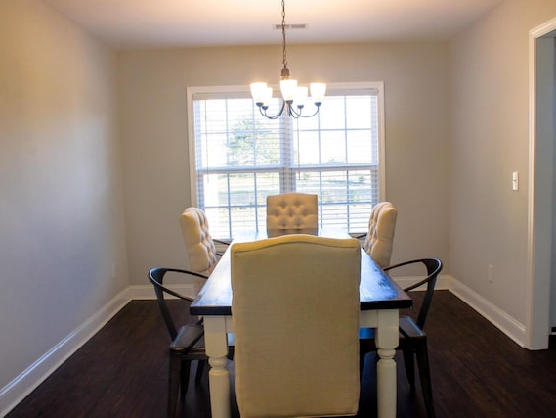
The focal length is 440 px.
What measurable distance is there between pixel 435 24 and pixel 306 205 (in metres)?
1.86

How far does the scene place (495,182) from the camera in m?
3.41

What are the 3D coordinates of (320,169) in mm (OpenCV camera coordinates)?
(413, -383, 4350)

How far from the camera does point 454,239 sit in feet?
14.1

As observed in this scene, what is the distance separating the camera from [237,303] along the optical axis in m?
1.59

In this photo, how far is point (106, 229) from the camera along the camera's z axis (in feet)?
12.9

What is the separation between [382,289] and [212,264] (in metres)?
1.37

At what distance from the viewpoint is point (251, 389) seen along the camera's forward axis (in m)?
1.67

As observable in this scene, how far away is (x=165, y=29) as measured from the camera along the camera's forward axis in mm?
3648

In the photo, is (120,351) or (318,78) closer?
(120,351)

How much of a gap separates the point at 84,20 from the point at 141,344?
8.11ft

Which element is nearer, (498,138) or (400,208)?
(498,138)

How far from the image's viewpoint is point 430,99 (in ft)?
14.0

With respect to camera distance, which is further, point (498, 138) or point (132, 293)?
point (132, 293)

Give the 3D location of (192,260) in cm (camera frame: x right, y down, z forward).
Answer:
(-53, 32, 276)

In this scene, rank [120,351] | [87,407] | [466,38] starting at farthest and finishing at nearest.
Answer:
[466,38] → [120,351] → [87,407]

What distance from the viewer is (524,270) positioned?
303cm

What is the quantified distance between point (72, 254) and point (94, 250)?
0.38 metres

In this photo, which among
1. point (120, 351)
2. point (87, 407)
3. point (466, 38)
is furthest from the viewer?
point (466, 38)

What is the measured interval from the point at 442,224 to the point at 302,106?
226 centimetres

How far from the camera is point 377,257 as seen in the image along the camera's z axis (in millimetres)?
2872

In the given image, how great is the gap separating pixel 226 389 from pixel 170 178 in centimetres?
282

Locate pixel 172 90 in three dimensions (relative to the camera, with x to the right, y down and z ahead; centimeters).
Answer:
(-101, -113, 427)
